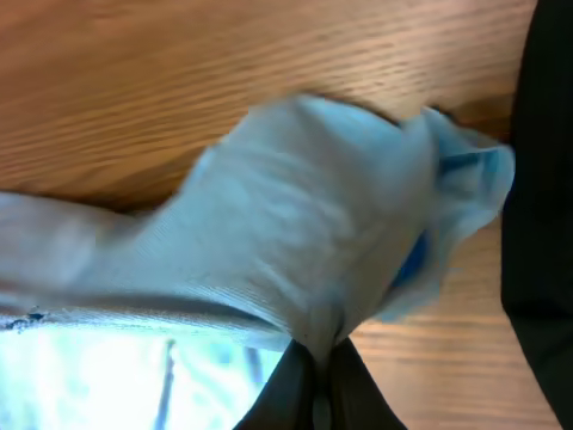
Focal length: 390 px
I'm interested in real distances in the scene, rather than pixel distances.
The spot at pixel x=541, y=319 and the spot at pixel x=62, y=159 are 12.3in apart.
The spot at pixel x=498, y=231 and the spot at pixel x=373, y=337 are 3.9in apart.
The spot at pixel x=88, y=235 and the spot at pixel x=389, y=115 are 8.5in apart.
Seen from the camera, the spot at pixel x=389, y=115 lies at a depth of 7.4in.
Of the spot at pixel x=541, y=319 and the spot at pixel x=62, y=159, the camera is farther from the spot at pixel x=62, y=159.
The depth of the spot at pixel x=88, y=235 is 10.9in.
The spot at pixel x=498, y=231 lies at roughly 7.4in from the camera.
